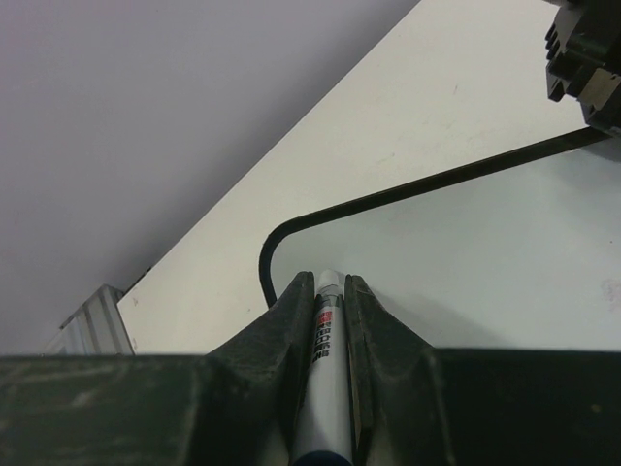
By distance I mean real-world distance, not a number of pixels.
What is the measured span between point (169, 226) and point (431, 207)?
0.563 m

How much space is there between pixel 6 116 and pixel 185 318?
30.7 centimetres

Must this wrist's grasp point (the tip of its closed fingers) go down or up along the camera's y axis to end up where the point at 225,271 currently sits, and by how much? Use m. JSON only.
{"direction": "down", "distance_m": 0.030}

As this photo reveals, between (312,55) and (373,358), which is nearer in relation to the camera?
(373,358)

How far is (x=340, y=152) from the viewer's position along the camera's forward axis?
54.9 cm

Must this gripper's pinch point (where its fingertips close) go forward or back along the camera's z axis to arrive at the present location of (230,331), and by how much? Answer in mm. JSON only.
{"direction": "forward", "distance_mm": 329}

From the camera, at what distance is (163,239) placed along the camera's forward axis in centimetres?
66.8

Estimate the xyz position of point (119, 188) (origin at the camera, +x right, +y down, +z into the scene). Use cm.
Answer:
(-26.3, -6.1, 59.8)

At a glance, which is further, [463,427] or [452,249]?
[452,249]

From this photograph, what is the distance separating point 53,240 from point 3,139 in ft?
0.470

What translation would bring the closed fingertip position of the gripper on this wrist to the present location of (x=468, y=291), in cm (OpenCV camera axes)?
(5.3, 0.4, 0.7)

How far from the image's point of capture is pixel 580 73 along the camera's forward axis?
0.361 ft

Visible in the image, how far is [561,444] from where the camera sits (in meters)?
0.028

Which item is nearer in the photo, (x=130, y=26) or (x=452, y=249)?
(x=452, y=249)

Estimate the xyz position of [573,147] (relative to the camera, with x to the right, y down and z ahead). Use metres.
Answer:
(0.098, -0.032, 0.149)

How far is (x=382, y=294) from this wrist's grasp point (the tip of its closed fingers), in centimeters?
3.0

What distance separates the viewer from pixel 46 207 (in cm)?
56.1

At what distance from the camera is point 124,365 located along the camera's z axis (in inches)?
1.33

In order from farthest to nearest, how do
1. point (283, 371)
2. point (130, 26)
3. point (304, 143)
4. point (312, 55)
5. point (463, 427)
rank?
1. point (312, 55)
2. point (304, 143)
3. point (130, 26)
4. point (283, 371)
5. point (463, 427)

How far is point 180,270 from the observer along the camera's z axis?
23.08 inches

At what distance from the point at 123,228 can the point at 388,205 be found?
542 millimetres

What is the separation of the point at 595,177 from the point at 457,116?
358 mm

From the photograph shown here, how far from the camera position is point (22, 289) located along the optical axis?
59.4 cm

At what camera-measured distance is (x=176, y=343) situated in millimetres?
514

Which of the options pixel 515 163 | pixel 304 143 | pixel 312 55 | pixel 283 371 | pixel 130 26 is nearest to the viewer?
pixel 283 371

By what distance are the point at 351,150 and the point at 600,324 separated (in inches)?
16.71

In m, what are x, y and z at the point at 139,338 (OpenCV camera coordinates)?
(-0.219, 0.135, 0.553)
